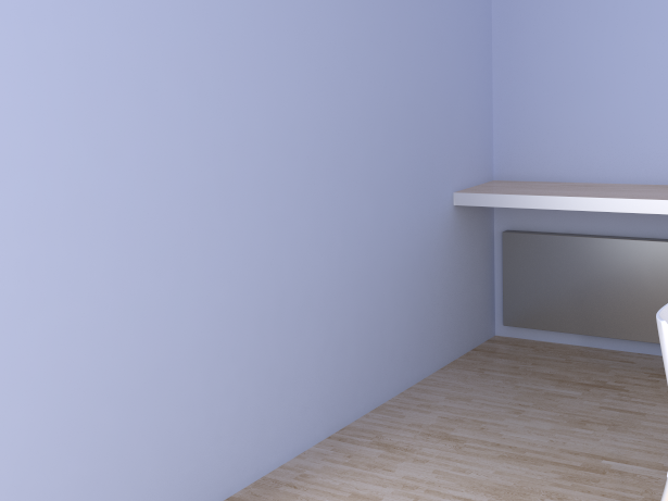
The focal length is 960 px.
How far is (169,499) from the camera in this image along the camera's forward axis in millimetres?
3129

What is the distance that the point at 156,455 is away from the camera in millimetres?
3066

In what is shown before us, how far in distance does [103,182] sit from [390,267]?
1.71 m

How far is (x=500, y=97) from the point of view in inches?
195

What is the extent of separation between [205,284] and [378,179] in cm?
115

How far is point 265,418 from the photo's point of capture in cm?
354

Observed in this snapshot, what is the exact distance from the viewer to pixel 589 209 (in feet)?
14.2

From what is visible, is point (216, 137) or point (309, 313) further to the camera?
point (309, 313)

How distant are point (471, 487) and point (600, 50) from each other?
2.31 m

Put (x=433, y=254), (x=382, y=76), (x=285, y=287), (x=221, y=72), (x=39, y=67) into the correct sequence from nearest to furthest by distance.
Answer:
1. (x=39, y=67)
2. (x=221, y=72)
3. (x=285, y=287)
4. (x=382, y=76)
5. (x=433, y=254)

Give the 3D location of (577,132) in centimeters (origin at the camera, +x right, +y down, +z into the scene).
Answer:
(119, -58, 476)

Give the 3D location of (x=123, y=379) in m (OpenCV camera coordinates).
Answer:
(-0.64, 0.40, 2.92)

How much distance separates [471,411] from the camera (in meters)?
4.10

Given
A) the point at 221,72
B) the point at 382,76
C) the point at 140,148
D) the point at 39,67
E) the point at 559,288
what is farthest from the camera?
the point at 559,288

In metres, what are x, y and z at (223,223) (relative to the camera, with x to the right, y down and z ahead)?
(-0.38, -0.09, 3.27)

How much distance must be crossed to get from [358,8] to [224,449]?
5.93 ft

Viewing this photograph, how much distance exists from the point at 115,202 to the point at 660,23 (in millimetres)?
2810

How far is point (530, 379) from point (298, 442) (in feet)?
4.27

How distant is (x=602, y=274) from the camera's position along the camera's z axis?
4.73m

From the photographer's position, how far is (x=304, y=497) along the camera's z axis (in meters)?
3.36

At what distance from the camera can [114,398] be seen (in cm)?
290

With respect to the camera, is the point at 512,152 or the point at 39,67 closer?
the point at 39,67

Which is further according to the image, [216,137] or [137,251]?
[216,137]
